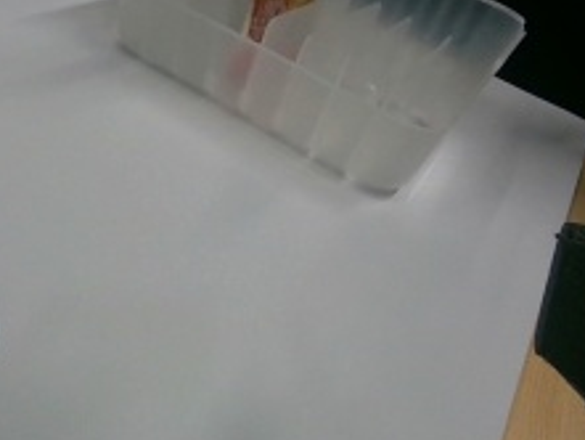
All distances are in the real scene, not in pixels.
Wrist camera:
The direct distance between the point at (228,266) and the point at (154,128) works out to 10.6 centimetres.
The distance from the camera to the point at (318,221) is 30.6 centimetres.
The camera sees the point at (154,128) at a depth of 31.8 centimetres.
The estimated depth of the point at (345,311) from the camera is 26.3 centimetres.
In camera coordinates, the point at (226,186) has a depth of 30.2 centimetres.
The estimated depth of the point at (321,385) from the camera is 22.7 centimetres.
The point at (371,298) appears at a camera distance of 27.6 centimetres.
